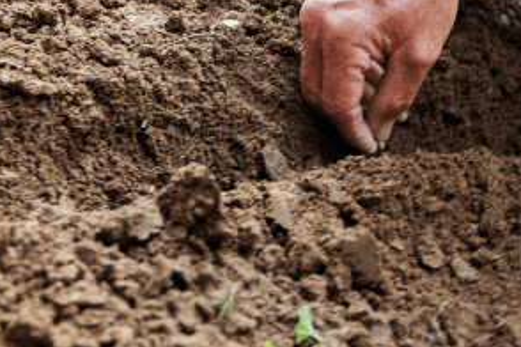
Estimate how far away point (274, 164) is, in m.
1.201
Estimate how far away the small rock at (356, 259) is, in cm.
111.2
